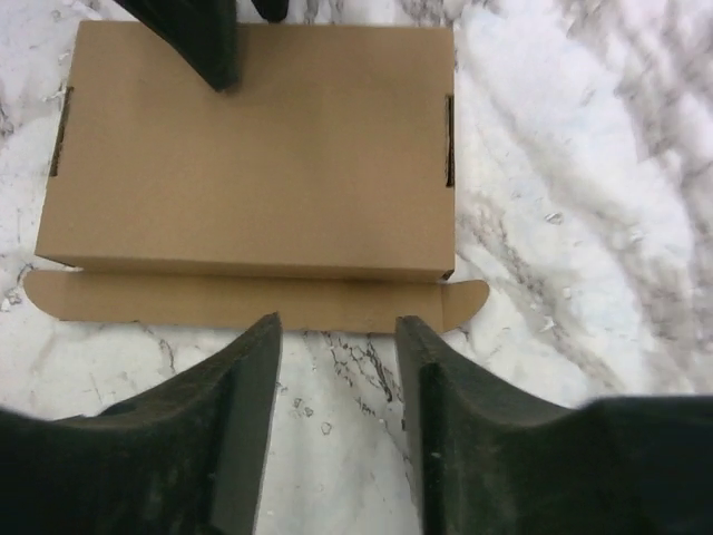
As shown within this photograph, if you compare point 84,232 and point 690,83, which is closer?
point 84,232

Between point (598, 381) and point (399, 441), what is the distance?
107 millimetres

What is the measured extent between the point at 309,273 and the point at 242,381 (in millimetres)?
125

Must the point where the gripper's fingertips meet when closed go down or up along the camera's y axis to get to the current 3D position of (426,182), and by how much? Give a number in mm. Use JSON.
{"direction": "up", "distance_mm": 60}

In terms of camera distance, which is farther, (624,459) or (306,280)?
(306,280)

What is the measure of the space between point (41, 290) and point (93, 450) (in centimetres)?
23.3

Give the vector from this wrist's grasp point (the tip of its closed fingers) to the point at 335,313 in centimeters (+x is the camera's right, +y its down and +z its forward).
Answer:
(-0.5, 0.4, 7.6)

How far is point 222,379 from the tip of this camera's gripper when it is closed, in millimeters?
63

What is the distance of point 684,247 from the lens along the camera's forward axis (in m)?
0.236

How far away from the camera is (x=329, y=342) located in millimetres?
229

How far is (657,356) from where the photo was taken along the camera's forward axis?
225 mm

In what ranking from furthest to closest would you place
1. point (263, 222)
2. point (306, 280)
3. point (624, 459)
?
1. point (306, 280)
2. point (263, 222)
3. point (624, 459)

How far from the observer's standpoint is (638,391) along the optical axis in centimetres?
22.2

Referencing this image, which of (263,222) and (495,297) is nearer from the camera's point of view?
(263,222)

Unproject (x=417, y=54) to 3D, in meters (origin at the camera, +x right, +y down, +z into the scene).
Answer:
(0.030, -0.111, 0.225)

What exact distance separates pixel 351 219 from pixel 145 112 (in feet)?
0.392

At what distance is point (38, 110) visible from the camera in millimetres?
258

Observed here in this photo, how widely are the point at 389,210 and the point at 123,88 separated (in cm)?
15.1

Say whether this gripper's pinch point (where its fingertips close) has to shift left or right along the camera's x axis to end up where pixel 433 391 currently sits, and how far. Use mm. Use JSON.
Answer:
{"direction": "right", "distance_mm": 22}

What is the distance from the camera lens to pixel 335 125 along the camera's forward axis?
0.217 meters

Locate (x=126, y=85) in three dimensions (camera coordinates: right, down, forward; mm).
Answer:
(-120, -95, 224)

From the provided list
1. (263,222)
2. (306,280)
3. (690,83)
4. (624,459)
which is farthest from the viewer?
(690,83)

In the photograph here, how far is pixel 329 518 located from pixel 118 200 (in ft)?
0.611

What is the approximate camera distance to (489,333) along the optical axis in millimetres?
229

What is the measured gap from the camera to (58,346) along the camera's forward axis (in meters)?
0.231

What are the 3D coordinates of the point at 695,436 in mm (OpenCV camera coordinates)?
(25, 13, 33)

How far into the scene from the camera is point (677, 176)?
244 mm
